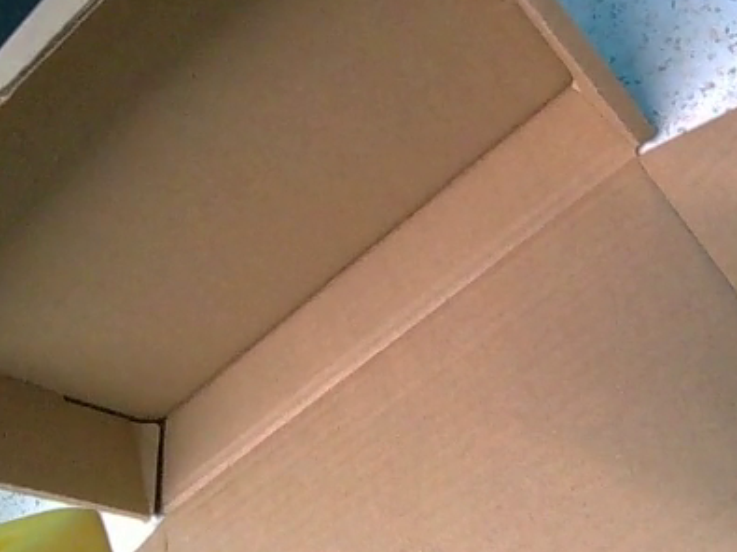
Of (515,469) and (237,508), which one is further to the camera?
(237,508)

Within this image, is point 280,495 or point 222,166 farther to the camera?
point 280,495

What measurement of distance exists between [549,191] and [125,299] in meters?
0.178

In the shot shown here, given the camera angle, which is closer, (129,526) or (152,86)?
(152,86)

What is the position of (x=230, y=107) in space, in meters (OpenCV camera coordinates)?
(-0.047, -0.058, 0.260)

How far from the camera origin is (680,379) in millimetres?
212

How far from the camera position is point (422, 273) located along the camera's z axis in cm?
30.3

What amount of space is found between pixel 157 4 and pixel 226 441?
0.646ft

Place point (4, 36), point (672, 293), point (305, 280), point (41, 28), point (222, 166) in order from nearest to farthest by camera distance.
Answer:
point (41, 28) → point (672, 293) → point (222, 166) → point (305, 280) → point (4, 36)

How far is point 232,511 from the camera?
1.070 feet

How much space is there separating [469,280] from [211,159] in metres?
0.106

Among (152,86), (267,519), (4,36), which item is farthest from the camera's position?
(4,36)

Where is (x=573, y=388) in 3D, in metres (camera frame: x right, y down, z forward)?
(0.068, 0.037, 0.236)

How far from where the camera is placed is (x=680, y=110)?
248 millimetres

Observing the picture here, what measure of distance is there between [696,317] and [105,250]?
0.712ft

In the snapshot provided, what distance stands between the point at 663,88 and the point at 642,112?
11 mm

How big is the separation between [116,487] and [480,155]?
222mm

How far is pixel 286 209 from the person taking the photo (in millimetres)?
300

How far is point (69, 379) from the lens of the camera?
344 millimetres

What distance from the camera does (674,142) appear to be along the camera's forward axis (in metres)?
0.243

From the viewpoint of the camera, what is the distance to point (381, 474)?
0.911 feet

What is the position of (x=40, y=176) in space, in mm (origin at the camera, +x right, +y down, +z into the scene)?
(-110, -34, 261)

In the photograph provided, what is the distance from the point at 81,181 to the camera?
0.267 meters
